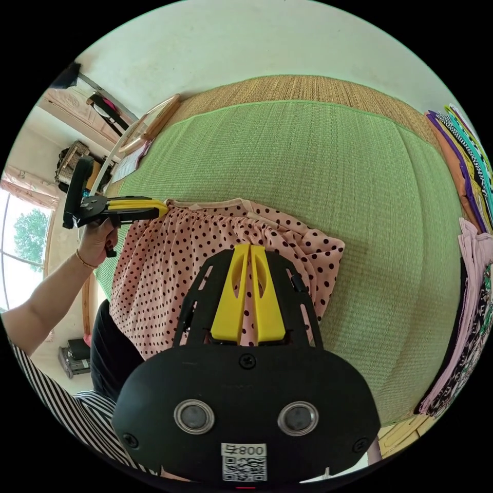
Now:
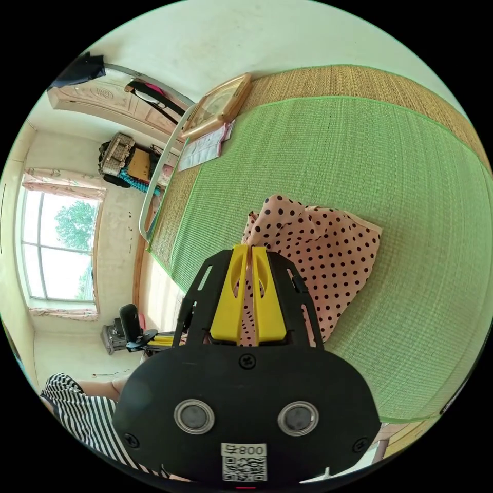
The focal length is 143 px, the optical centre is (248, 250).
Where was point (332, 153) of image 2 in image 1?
[199, 156]
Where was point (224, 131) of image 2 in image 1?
[144, 148]
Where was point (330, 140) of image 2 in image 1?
[203, 146]
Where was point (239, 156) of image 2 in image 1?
[146, 169]
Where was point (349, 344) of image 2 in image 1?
hidden
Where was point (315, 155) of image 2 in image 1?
[188, 160]
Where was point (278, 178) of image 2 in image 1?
[161, 184]
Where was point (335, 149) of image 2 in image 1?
[203, 152]
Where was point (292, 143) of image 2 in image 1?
[178, 153]
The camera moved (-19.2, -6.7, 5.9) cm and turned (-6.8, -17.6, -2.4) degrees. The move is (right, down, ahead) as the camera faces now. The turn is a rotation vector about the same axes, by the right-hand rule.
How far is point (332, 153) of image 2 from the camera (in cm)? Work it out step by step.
Match in image 1: (199, 156)
Lens distortion: too large to triangulate
Depth ≈ 22.9 cm
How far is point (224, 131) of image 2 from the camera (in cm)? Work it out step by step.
Match in image 1: (144, 148)
Lens distortion: too large to triangulate
Depth ≈ 40.9 cm
